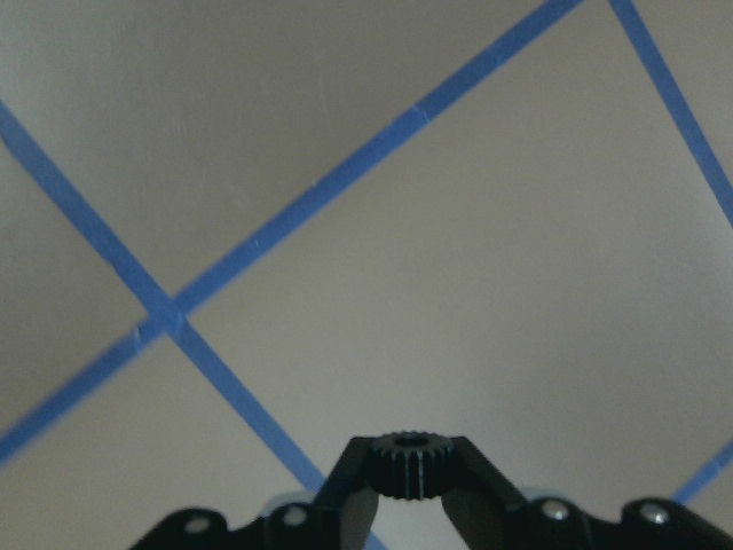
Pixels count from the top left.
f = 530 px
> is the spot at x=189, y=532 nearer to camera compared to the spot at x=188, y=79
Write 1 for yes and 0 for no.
1
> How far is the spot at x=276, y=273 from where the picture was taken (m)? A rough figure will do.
Approximately 0.23 m
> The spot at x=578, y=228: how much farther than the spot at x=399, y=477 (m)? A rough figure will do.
Approximately 0.12 m
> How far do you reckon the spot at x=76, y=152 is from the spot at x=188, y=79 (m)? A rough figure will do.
Approximately 0.05 m
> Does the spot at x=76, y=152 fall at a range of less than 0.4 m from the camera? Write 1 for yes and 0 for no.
1
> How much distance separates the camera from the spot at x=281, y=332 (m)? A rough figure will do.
Approximately 0.23 m
